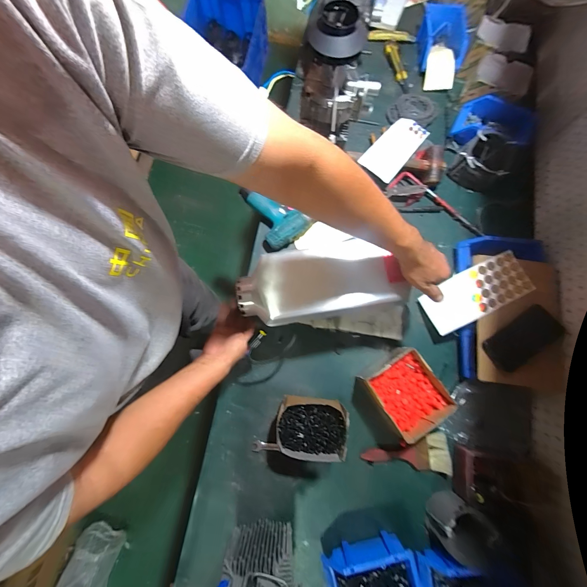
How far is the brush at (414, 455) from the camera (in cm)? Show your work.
Opposite edges: (360, 454), (452, 470)
True size across the view ≈ 21.4 cm
Size in pixels = √((452 − 360)² + (470 − 454)²) = 93 px
Focal length ≈ 270 px
Distance from the camera = focal length × true size / size in pixels = 270 × 21.4 / 93 = 62.1 cm
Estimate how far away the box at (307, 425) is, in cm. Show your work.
Opposite edges: (275, 427), (348, 427)
True size across the view ≈ 16.4 cm
Size in pixels = 348 − 275 = 73 px
Distance from the camera = focal length × true size / size in pixels = 270 × 16.4 / 73 = 60.7 cm
